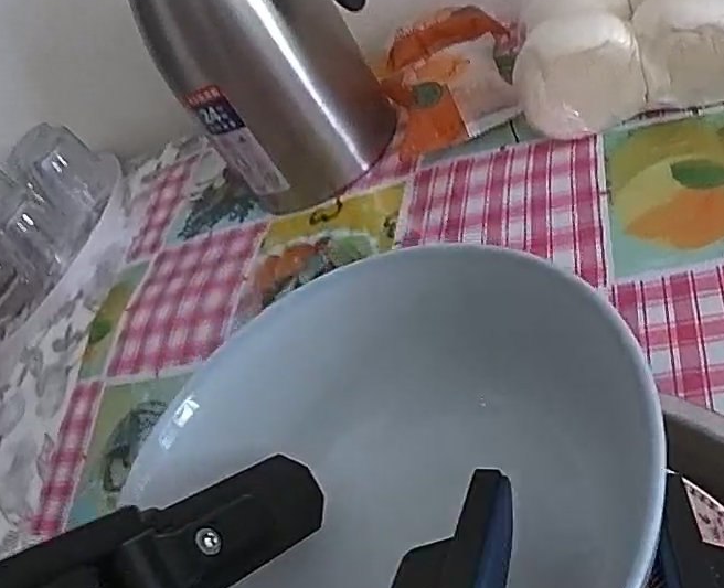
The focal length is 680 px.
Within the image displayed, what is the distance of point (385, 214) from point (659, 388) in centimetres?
21.9

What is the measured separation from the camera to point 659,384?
264 mm

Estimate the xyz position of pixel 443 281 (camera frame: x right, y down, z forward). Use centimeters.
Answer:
(1.7, -0.3, 14.3)

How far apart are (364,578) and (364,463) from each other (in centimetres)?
2.7

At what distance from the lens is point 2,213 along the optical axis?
593 millimetres

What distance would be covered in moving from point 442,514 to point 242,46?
34.3 centimetres

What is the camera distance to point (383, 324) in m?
0.153

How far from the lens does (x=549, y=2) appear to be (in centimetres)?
37.0

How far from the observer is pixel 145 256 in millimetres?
569

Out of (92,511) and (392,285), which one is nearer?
(392,285)

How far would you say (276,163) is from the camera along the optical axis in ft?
1.497

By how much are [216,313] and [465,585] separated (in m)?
0.390

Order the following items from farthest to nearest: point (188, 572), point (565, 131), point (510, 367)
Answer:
point (565, 131) → point (510, 367) → point (188, 572)

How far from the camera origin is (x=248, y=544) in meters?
0.120

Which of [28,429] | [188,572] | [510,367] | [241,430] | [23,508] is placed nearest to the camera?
[188,572]

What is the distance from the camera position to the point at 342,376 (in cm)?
15.8

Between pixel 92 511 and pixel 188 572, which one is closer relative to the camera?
pixel 188 572

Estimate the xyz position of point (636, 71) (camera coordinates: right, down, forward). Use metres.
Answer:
(0.145, -0.126, 0.337)

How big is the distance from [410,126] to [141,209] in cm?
32.6

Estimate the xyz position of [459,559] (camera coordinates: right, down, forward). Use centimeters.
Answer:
(1.2, 3.7, 8.8)

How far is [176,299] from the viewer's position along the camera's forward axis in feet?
1.612

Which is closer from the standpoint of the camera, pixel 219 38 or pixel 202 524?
pixel 202 524

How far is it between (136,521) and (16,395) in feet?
1.842
